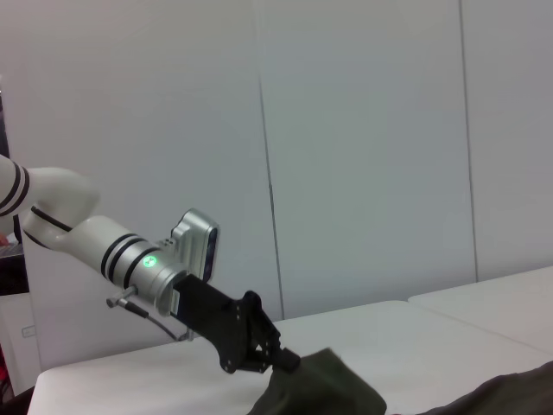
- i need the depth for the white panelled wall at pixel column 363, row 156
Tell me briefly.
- About 38.3 in from the camera.
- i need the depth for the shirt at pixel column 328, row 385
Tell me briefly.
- About 18.2 in from the camera.
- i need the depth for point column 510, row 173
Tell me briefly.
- About 41.6 in from the camera.
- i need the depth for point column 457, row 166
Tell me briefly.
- About 40.3 in from the camera.
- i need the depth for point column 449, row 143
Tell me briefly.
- About 40.0 in from the camera.
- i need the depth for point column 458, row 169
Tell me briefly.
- About 40.4 in from the camera.
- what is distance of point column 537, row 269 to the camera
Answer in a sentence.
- That's 42.8 in.
